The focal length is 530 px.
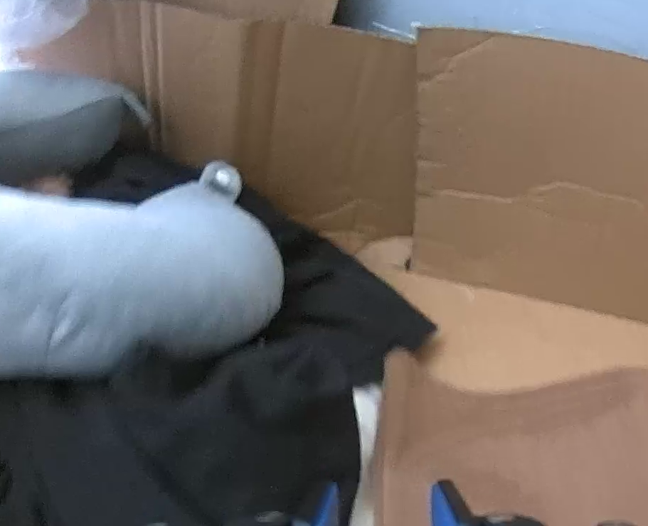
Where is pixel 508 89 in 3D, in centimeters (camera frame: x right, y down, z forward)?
(12.3, -12.5, 33.8)

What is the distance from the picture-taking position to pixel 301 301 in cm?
35.0

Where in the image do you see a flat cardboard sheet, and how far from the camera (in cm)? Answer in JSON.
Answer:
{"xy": [635, 458], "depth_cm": 26.4}

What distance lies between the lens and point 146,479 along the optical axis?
19.5cm

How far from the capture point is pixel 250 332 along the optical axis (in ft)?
0.910

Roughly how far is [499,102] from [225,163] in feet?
0.704

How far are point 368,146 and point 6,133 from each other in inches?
10.42

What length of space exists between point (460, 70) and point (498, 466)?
0.259 metres

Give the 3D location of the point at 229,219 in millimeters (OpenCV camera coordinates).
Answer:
(-54, -26, 301)

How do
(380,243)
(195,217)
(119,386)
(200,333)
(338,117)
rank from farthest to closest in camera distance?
(380,243)
(338,117)
(195,217)
(200,333)
(119,386)

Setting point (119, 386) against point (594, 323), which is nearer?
point (119, 386)

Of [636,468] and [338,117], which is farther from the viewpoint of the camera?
[338,117]

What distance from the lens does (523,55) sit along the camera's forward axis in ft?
1.047

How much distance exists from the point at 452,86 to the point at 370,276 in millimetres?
156

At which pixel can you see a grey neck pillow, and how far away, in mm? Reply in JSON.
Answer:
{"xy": [30, 287], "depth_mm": 196}

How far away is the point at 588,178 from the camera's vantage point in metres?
0.352

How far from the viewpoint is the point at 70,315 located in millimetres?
202

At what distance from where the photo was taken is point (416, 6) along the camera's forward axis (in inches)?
13.65

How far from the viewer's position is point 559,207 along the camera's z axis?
376 mm
